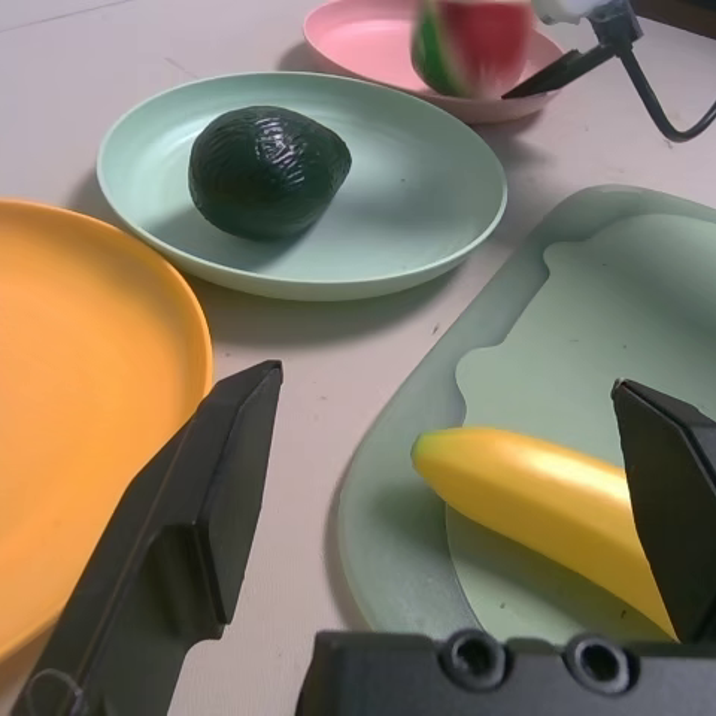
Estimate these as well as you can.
depth of the green plate at (x=421, y=197)
(in inches) Just the number.
12.6
What's the grasp width for the avocado, in inches? Just the number.
2.4
How much distance separates the camera from the avocado, in inches? Just the number.
9.6
